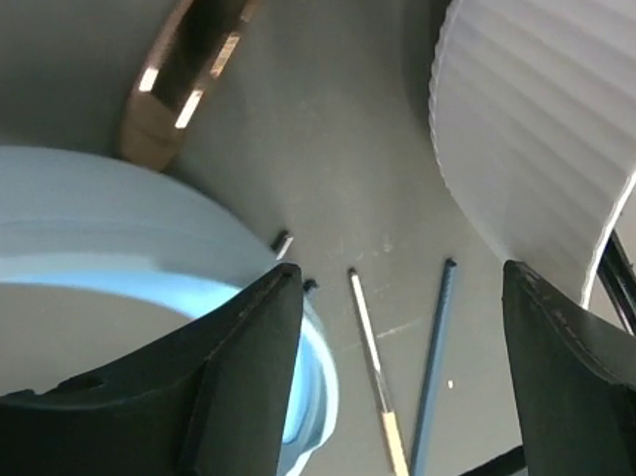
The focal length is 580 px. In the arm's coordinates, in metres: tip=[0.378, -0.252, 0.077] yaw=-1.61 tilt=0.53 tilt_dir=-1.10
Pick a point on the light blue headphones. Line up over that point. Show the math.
Light blue headphones: at (64, 229)
Going straight down, the gripper lands at: (321, 167)
Offset right in the image ≈ -0.068 m
Offset up in the image ≈ 0.032 m (measured parallel to the ground, though from here the point appears below the landing spot)
Image right, in the arm's axes = (cos(yaw), sin(yaw)) = (cos(-1.61), sin(-1.61)) = (-0.039, -0.999)
Image up, in the arm's axes = (-sin(yaw), cos(yaw)) = (0.999, -0.039)
Move = offset right × image right + offset up × image up = -0.068 × (-0.039, -0.999) + 0.032 × (0.999, -0.039) = (0.035, 0.067) m
Target = tip + move = (0.378, -0.252) + (0.035, 0.067) = (0.413, -0.185) m
Distance to move = √(0.035² + 0.067²) = 0.076 m
Lined up before moving (within 0.02 m)? 0.076 ≥ 0.02, so no
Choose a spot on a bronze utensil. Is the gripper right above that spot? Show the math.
Bronze utensil: at (219, 8)
Going straight down, the gripper lands at: (321, 167)
Offset right in the image ≈ -0.024 m
Offset up in the image ≈ 0.058 m
Image right, in the arm's axes = (cos(yaw), sin(yaw)) = (cos(-1.61), sin(-1.61)) = (-0.039, -0.999)
Image up, in the arm's axes = (-sin(yaw), cos(yaw)) = (0.999, -0.039)
Move = offset right × image right + offset up × image up = -0.024 × (-0.039, -0.999) + 0.058 × (0.999, -0.039) = (0.059, 0.022) m
Target = tip + move = (0.378, -0.252) + (0.059, 0.022) = (0.437, -0.230) m
Distance to move = √(0.059² + 0.022²) = 0.063 m
Lined up (within 0.02 m)? 0.063 ≥ 0.02, so no
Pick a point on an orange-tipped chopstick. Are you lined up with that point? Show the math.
Orange-tipped chopstick: at (377, 377)
Going straight down, the gripper lands at: (321, 167)
Offset right in the image ≈ 0.019 m
Offset up in the image ≈ -0.127 m
Image right, in the arm's axes = (cos(yaw), sin(yaw)) = (cos(-1.61), sin(-1.61)) = (-0.039, -0.999)
Image up, in the arm's axes = (-sin(yaw), cos(yaw)) = (0.999, -0.039)
Move = offset right × image right + offset up × image up = 0.019 × (-0.039, -0.999) + (-0.127) × (0.999, -0.039) = (-0.128, -0.014) m
Target = tip + move = (0.378, -0.252) + (-0.128, -0.014) = (0.250, -0.266) m
Distance to move = √((-0.128)² + (-0.014)²) = 0.129 m
Lined up (within 0.02 m)? 0.129 ≥ 0.02, so no
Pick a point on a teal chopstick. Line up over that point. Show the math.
Teal chopstick: at (434, 362)
Going straight down, the gripper lands at: (321, 167)
Offset right in the image ≈ 0.049 m
Offset up in the image ≈ -0.131 m
Image right, in the arm's axes = (cos(yaw), sin(yaw)) = (cos(-1.61), sin(-1.61)) = (-0.039, -0.999)
Image up, in the arm's axes = (-sin(yaw), cos(yaw)) = (0.999, -0.039)
Move = offset right × image right + offset up × image up = 0.049 × (-0.039, -0.999) + (-0.131) × (0.999, -0.039) = (-0.133, -0.044) m
Target = tip + move = (0.378, -0.252) + (-0.133, -0.044) = (0.245, -0.296) m
Distance to move = √((-0.133)² + (-0.044)²) = 0.140 m
Lined up before moving (within 0.02 m)? 0.140 ≥ 0.02, so no
